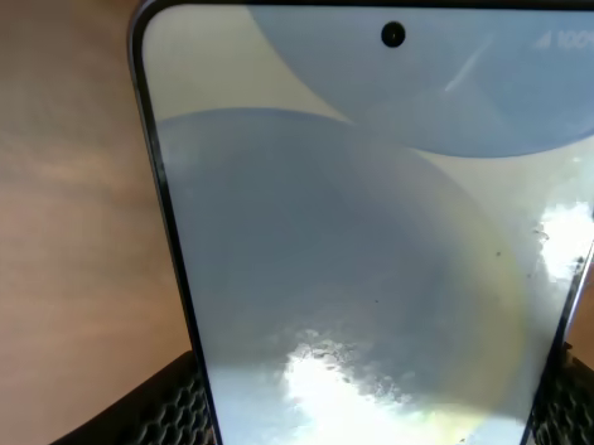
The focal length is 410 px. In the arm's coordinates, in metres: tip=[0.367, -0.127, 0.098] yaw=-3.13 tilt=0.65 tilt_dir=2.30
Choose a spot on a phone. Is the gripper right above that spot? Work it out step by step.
Phone: at (389, 138)
Going straight down, the gripper lands at: (351, 372)
Error right in the picture: about 0.013 m
Error up in the picture: about 0.056 m
Picture right, in the arm's axes = (cos(yaw), sin(yaw)) = (cos(-3.13), sin(-3.13)) = (-1.000, -0.012)
Picture up, in the arm's axes = (-sin(yaw), cos(yaw)) = (0.012, -1.000)
Move = error right * picture right + error up * picture up = 0.013 * (-1.000, -0.012) + 0.056 * (0.012, -1.000) = (-0.012, -0.056) m
Goal = tip + move = (0.367, -0.127) + (-0.012, -0.056) = (0.355, -0.183) m
Length of the move = sqrt((-0.012)^2 + (-0.056)^2) = 0.057 m
Lined up (within 0.02 m)? 0.057 >= 0.02, so no
